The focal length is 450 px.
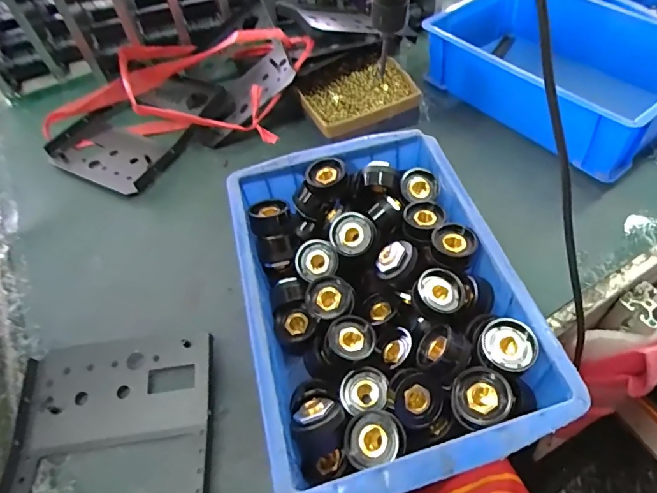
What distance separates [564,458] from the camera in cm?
99.1

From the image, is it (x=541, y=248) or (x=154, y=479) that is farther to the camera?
(x=541, y=248)

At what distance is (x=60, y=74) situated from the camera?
2.337 ft

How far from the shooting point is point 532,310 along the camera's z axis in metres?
0.325

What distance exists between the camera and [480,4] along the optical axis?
0.600 m

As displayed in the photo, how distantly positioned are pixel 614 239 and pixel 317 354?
1.058 feet

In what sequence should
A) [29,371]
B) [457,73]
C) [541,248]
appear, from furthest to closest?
[457,73] → [541,248] → [29,371]

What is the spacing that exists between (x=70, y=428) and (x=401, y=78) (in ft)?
1.673

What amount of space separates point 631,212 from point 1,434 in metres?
0.625

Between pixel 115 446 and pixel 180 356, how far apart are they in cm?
7.9

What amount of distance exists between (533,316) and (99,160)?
51.4cm

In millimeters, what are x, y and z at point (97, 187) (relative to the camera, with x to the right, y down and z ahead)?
(-266, -69, 543)

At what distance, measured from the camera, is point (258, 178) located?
1.432 ft

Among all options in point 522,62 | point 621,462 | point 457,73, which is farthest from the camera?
point 621,462

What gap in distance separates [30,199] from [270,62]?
1.053 ft

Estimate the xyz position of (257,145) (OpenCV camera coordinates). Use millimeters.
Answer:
(-91, -132, 589)

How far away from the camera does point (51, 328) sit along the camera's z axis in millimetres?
453

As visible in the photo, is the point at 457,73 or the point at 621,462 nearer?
the point at 457,73

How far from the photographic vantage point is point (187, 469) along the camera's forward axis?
1.187 feet

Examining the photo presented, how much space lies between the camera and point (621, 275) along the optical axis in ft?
1.392

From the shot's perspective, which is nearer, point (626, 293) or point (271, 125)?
point (626, 293)

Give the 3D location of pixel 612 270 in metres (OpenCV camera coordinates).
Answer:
(0.277, 0.023, 0.425)

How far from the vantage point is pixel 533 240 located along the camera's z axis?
0.465 meters
